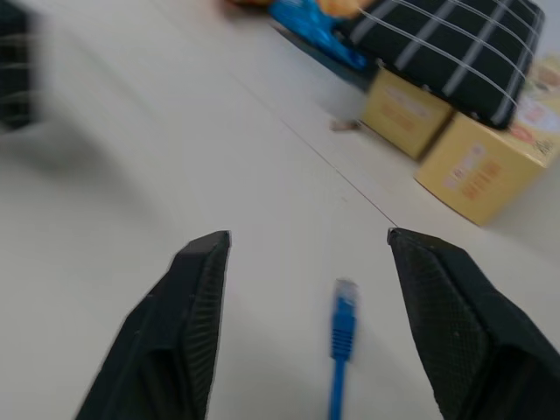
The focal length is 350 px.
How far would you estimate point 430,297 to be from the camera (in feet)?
0.247

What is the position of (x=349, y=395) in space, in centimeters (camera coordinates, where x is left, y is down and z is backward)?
(-3.6, 8.9, -16.5)

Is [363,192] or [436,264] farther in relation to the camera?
[363,192]

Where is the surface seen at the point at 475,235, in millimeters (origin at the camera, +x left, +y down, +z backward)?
(-154, 20, -263)

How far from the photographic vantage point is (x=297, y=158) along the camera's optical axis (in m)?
0.266

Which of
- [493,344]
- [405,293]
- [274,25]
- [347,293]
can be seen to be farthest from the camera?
[274,25]

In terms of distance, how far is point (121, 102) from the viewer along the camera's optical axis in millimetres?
253

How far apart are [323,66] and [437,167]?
171 mm

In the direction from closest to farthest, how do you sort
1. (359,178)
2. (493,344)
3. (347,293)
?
(493,344), (347,293), (359,178)

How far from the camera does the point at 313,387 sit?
0.163m

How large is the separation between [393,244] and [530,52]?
0.264 metres

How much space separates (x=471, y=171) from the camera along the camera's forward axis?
246 millimetres

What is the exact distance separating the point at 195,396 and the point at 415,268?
0.057 meters

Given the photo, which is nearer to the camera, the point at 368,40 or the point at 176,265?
the point at 176,265

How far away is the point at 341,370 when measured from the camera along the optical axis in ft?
0.562

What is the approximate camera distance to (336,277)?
201 millimetres

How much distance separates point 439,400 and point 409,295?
0.080ft

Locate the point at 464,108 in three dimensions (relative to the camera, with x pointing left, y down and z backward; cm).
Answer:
(-12.6, -6.8, -22.9)

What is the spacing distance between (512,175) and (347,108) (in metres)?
0.147

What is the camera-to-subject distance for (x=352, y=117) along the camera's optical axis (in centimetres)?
31.4

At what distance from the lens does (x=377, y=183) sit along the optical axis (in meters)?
0.271

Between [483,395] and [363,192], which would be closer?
[483,395]
